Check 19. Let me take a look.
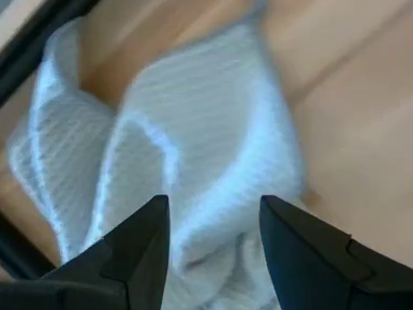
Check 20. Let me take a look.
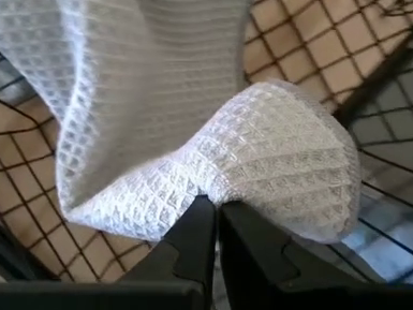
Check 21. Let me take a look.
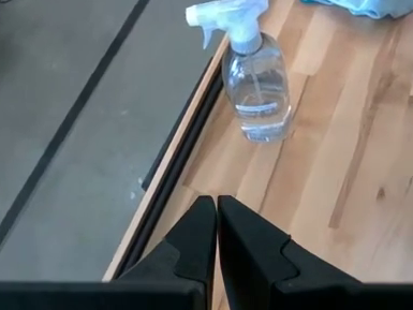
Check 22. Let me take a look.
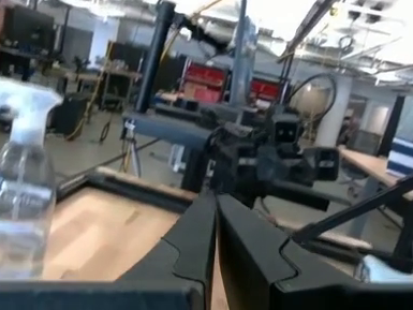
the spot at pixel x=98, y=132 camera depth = 202.9 in
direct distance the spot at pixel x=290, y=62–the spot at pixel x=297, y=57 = 9.7 in
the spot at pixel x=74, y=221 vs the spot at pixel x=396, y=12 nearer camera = the spot at pixel x=74, y=221
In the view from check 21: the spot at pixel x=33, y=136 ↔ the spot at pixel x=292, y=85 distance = 66.0 in
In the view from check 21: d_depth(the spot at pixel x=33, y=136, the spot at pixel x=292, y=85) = 50.2 in
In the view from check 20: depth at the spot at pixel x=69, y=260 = 11.3 in
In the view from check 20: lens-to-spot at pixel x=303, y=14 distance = 11.9 in
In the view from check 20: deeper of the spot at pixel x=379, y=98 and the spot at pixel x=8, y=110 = the spot at pixel x=379, y=98
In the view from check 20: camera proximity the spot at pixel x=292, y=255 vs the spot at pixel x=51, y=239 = the spot at pixel x=292, y=255
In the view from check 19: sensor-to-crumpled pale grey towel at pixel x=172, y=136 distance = 8.6 in
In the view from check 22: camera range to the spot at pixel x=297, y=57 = 219.3 in
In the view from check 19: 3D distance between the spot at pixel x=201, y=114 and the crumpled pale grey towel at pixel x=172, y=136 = 0.9 in
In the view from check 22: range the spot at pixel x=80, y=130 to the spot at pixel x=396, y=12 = 195.2 in
